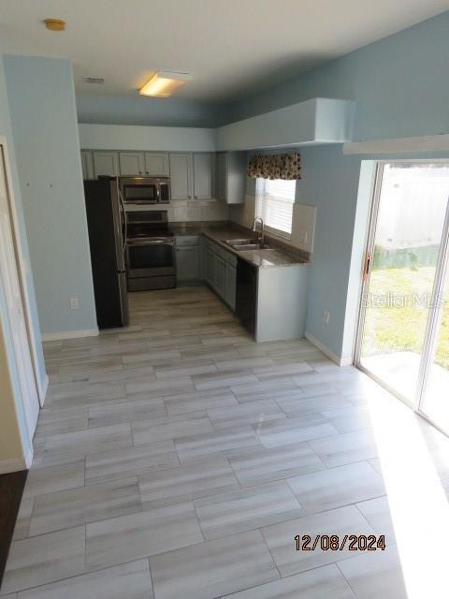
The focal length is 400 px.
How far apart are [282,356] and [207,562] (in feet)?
7.63

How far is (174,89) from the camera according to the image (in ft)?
16.1

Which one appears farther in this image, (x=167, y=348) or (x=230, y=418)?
(x=167, y=348)

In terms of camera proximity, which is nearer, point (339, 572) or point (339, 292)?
point (339, 572)

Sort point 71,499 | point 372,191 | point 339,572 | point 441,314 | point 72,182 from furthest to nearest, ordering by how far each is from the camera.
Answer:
1. point 72,182
2. point 372,191
3. point 441,314
4. point 71,499
5. point 339,572

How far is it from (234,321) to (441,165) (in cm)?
286

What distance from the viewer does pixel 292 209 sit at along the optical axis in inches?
182

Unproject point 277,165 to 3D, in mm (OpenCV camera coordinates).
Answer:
(621, -1578, 4691)

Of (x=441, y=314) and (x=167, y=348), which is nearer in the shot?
(x=441, y=314)

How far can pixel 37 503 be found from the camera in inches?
88.2

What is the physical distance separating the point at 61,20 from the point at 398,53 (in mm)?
2338

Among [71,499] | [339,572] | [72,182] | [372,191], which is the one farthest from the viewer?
[72,182]

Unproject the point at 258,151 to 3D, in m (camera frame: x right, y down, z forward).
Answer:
(0.46, -2.00, 5.39)

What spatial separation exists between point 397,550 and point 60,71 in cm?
445

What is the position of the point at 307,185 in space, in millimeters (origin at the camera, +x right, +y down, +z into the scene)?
(874, -1200, 4215)

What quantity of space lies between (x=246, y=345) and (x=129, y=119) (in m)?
3.89

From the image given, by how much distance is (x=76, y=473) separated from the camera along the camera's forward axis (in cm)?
247

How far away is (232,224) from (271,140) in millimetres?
2656

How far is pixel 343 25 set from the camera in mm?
2719

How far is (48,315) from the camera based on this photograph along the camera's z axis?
430cm

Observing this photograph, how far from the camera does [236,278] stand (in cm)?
481

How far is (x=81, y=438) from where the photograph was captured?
110 inches

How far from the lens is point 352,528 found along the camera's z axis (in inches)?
82.1
